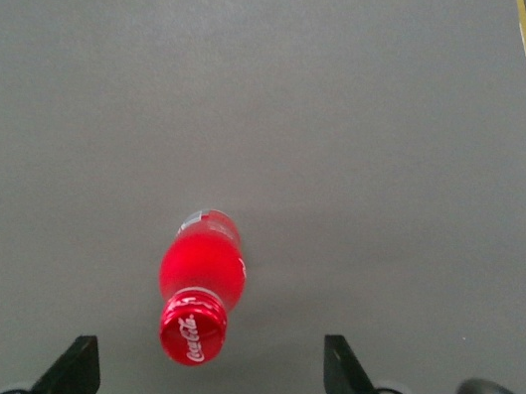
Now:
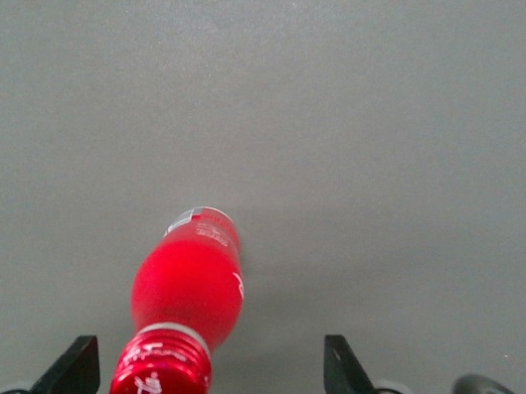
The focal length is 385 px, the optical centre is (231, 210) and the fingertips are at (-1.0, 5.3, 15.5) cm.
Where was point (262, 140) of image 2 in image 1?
[259, 148]
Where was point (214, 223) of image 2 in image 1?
[220, 222]
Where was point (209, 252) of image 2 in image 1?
[219, 242]
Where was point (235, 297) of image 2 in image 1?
[240, 276]
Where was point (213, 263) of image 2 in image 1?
[223, 250]
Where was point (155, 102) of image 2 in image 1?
[166, 110]
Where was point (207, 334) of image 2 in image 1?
[223, 298]
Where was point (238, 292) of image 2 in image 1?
[242, 273]
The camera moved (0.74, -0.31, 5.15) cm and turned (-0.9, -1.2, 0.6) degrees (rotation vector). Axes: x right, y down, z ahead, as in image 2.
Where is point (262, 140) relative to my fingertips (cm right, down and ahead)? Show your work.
Match in image 1: (259, 148)
Lens distortion: small
Corrected for the turn = (259, 148) rotated by (0.9, 1.2, -0.6) degrees = (267, 141)
Disparity in x = 267 − 262 = 5 px, too small to triangulate
Estimated depth ≈ 27.6 cm
Right of the camera = (x − centre x) × depth ÷ focal length = (262 − 231) × 27.6 ÷ 385 = 2.2 cm
Down from the camera = (y − centre y) × depth ÷ focal length = (140 − 210) × 27.6 ÷ 385 = -5.0 cm
Offset = (right, down, depth) − fingertips = (2.2, -5.0, 27.6) − (-1.0, 5.3, 15.5) = (3.2, -10.3, 12.1) cm
Between the fingers? no
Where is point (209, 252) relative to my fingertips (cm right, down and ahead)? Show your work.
Match in image 1: (219, 242)
Lens distortion: small
Corrected for the turn = (219, 242) rotated by (0.9, 1.2, -0.6) degrees = (227, 236)
Disparity in x = 227 − 209 = 18 px
Pixels from centre = 227 − 231 = -4 px
Depth = (focal length × move right − pixels from centre × move ahead) ÷ disparity = (385 × 0.74 − (-4) × 5.15) ÷ 18 = (284.9 − (-20.6)) ÷ 18 = 305.5 ÷ 18 = 17.0 cm
Right of the camera = (x − centre x) × depth ÷ focal length = (209 − 231) × 17.0 ÷ 385 = -1.0 cm
Down from the camera = (y − centre y) × depth ÷ focal length = (252 − 210) × 17.0 ÷ 385 = 1.9 cm
Offset = (right, down, depth) − fingertips = (-1.0, 1.9, 17.0) − (-1.0, 5.3, 15.5) = (0.0, -3.4, 1.5) cm
Between the fingers? no
